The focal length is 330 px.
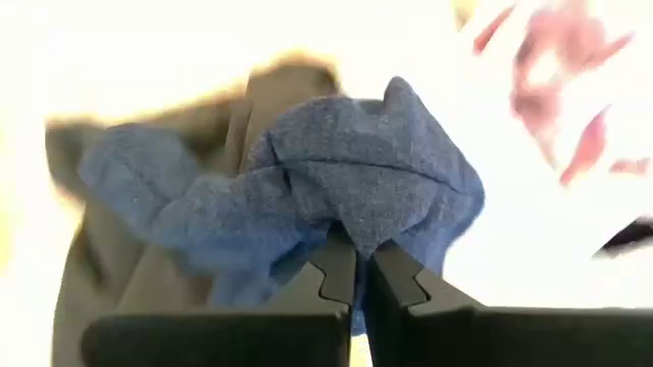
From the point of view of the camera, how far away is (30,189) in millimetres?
335

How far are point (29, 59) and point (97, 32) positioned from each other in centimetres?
8.0

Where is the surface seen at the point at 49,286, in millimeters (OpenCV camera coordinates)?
(-265, 98, 313)

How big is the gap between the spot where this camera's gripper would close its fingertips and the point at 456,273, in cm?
34.9

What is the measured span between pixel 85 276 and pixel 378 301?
343mm

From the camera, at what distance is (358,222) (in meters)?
0.10

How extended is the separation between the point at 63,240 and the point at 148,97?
184 millimetres

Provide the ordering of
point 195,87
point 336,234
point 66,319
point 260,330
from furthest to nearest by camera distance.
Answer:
point 195,87, point 66,319, point 336,234, point 260,330

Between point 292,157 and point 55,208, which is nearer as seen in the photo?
point 292,157

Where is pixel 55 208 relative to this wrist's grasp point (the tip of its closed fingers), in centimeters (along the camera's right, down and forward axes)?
(-28.9, 0.6, 22.7)

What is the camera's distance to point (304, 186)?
4.35 inches

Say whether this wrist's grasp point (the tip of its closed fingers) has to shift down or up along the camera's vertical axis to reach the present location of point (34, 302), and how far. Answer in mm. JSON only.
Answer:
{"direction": "down", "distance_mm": 91}

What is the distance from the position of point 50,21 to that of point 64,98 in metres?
0.11

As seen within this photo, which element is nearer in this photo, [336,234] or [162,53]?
[336,234]

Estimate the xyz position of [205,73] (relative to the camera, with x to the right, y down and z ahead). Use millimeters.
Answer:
(-160, -146, 434)

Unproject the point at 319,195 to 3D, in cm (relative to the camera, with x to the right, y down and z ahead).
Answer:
(-0.2, 0.3, 10.8)

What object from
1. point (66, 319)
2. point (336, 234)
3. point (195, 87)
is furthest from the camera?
point (195, 87)

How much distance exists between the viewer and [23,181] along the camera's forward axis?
1.101ft

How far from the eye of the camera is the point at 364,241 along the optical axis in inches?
3.38

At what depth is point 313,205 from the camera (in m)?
0.11

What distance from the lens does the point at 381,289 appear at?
2.90 inches

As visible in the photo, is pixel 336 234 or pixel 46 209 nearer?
pixel 336 234

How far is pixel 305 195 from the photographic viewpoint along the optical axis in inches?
4.28

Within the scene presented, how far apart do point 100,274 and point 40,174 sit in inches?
5.20

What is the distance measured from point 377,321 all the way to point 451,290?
25mm

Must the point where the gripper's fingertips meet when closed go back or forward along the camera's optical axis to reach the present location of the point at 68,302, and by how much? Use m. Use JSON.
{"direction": "forward", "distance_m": 0.198}

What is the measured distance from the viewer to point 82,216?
0.34 m
